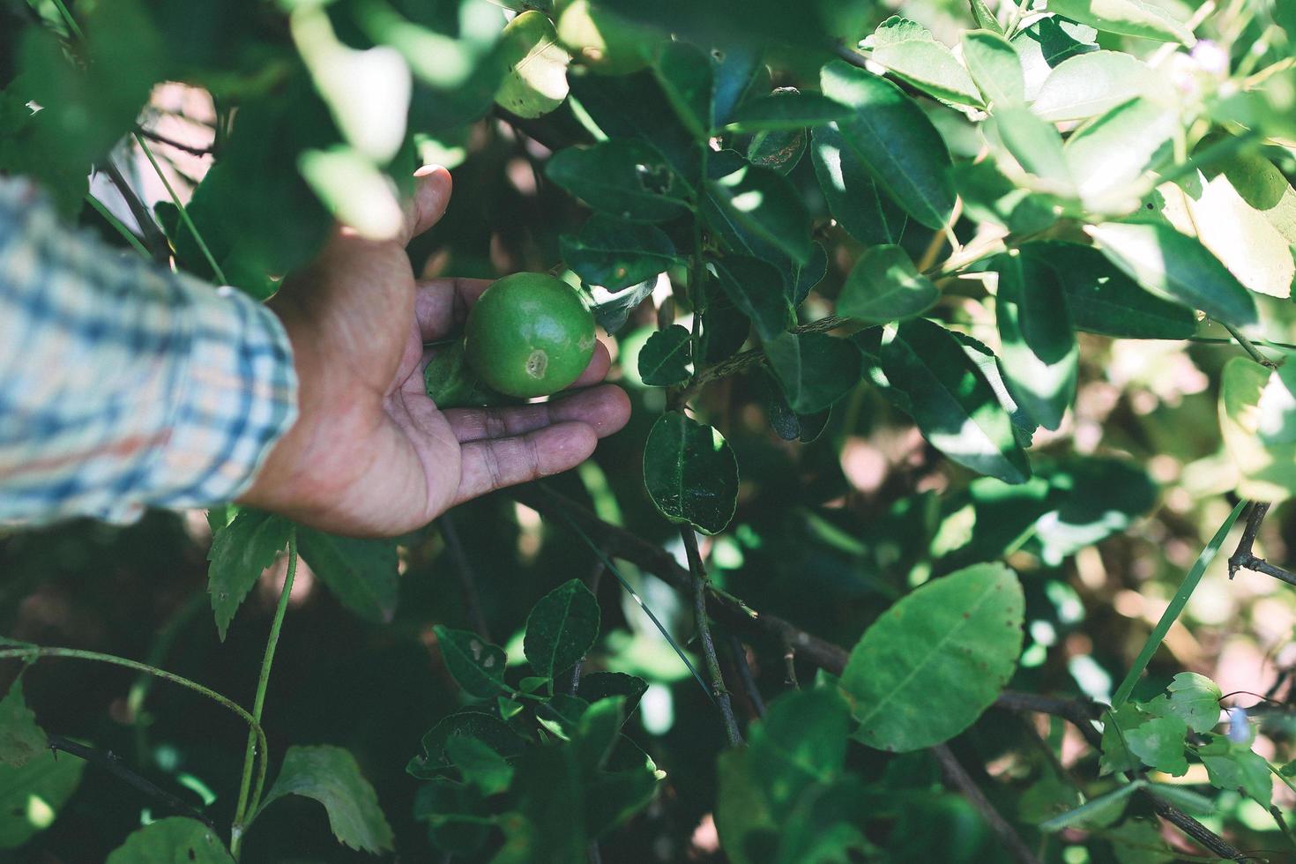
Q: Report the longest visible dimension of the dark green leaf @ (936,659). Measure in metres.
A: About 0.069 m.
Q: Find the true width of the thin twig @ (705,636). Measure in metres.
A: About 0.004 m.
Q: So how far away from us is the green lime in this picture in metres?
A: About 0.428 m.
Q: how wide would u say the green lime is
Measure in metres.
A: About 0.047 m.
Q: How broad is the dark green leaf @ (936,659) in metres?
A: About 0.042 m.
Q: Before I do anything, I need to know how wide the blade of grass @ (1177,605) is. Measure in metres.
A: About 0.004 m.
